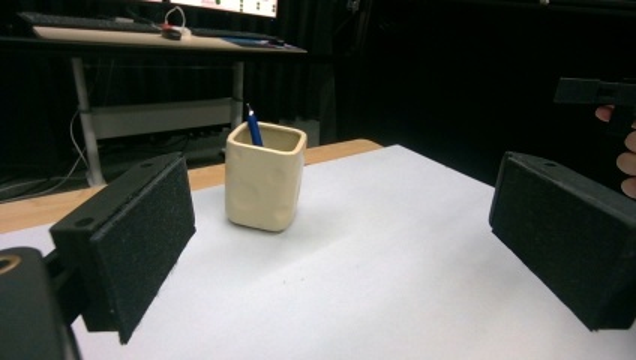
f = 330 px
Query: Not the length, the width: how wide is the cup (centimeters)? Roughly is fine.
Result: 8 cm
Query: What is the maximum extent of the cup (centimeters)? Roughly is fine.
Result: 13 cm
Query: distance from camera to the cup (centimeters)? Roughly is fine.
Result: 35 cm
Query: How far is it from the cup at pixel (x=263, y=168) over to the blue pen at pixel (x=252, y=123) (centimeters)? Roughly is fine.
Result: 7 cm
